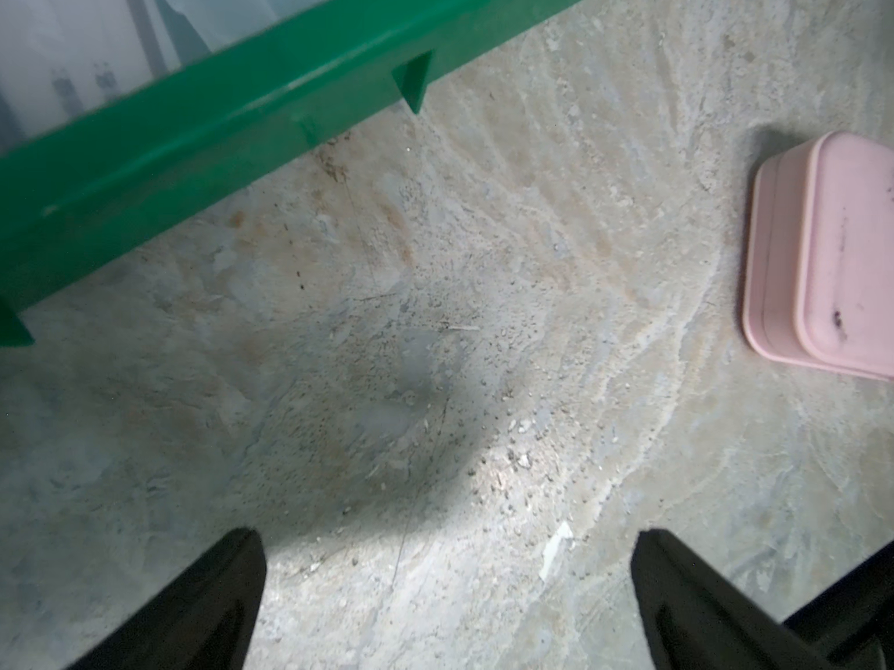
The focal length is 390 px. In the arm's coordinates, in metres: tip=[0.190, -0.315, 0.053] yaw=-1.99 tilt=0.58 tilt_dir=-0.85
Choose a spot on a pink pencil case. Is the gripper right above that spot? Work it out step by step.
Pink pencil case: pixel (879, 259)
Where the gripper would land: (415, 480)
Error right in the image ≈ 0.187 m
Error up in the image ≈ 0.078 m
Image right, in the arm's axes = (cos(yaw), sin(yaw)) = (cos(-1.99), sin(-1.99)) = (-0.407, -0.913)
Image up, in the arm's axes = (-sin(yaw), cos(yaw)) = (0.913, -0.407)
Move = error right × image right + error up × image up = 0.187 × (-0.407, -0.913) + 0.078 × (0.913, -0.407) = (-0.005, -0.202) m
Goal = tip + move = (0.190, -0.315) + (-0.005, -0.202) = (0.185, -0.517) m
Length of the move = √((-0.005)² + (-0.202)²) = 0.202 m
Lined up (within 0.02 m)? 0.202 ≥ 0.02, so no
